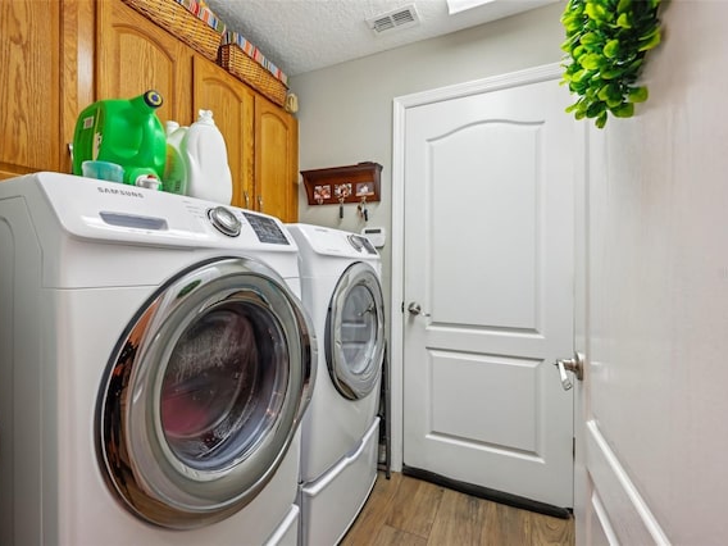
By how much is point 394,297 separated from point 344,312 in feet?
1.94

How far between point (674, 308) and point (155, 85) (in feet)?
5.56

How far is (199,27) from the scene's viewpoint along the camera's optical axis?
4.86ft

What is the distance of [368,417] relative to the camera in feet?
5.23

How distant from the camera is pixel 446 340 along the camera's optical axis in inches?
73.3

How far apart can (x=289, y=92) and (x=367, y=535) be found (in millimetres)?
2439

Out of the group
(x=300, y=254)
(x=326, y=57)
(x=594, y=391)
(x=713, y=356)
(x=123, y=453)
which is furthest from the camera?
(x=326, y=57)

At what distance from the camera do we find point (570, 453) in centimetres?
163

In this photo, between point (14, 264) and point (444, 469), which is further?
point (444, 469)

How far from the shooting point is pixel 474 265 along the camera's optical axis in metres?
1.81

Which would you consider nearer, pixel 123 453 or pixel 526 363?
pixel 123 453

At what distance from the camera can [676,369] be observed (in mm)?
426

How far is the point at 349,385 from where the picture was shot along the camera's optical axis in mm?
1323

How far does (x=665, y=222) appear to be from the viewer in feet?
1.48

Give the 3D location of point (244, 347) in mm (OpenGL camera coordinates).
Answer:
(-347, -217, -989)

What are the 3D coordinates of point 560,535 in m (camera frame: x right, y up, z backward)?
(0.85, -1.13, -1.52)

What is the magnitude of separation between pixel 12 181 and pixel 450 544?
1.84 m

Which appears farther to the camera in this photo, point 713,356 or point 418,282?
point 418,282

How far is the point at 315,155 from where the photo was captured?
219 cm

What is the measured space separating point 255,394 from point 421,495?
124 cm

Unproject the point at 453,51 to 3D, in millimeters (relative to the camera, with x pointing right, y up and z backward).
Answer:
(473, 1180, -1863)

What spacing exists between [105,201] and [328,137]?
1.68 meters

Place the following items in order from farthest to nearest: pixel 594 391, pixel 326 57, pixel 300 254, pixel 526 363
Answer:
pixel 326 57, pixel 526 363, pixel 300 254, pixel 594 391
